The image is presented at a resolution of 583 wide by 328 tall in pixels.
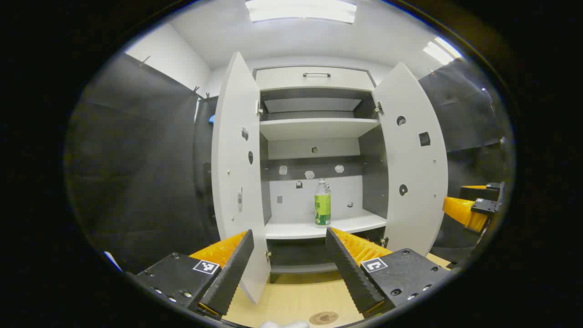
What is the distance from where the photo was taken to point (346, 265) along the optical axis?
76 mm

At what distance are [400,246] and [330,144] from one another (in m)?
0.611

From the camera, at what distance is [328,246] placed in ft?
0.410

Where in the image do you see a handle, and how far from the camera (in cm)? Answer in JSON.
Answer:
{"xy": [316, 74], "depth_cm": 47.2}

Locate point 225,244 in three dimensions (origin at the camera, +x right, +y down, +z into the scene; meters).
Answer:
(-0.057, 0.077, 0.100)

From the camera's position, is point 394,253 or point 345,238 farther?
point 345,238

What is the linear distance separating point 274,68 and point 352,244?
0.666m

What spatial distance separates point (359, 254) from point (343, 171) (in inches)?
26.26

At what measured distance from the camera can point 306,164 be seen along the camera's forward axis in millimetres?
709

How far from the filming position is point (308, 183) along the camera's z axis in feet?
2.317

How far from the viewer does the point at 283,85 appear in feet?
1.545

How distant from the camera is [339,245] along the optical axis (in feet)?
0.330

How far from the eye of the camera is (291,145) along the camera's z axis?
716 mm

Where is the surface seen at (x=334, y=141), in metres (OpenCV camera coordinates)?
(0.222, -0.143, 0.715)

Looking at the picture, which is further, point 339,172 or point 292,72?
point 339,172

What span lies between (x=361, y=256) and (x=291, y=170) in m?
0.637

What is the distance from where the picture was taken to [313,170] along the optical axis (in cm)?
70.8

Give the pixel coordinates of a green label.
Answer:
[322,203]

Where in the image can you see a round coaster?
(324, 317)

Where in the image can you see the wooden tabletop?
(296, 296)

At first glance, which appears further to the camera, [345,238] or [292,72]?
[292,72]
